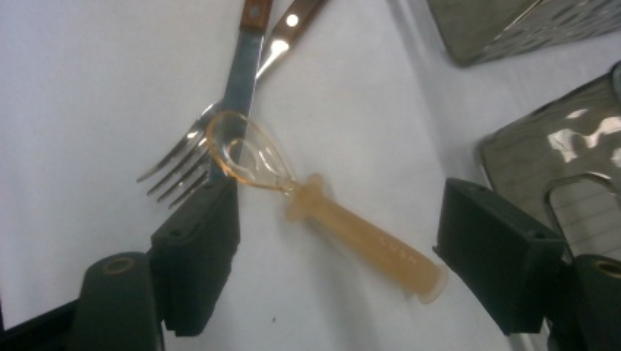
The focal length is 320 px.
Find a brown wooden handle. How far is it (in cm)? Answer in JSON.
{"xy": [251, 15], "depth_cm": 16.8}
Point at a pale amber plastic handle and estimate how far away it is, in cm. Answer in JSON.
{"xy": [400, 261], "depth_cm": 14.9}
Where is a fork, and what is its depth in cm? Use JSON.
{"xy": [188, 151], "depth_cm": 15.8}
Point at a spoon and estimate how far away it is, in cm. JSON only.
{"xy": [242, 148], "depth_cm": 16.4}
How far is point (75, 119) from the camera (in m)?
0.156
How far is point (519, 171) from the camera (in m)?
0.155
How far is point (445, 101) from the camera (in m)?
0.185
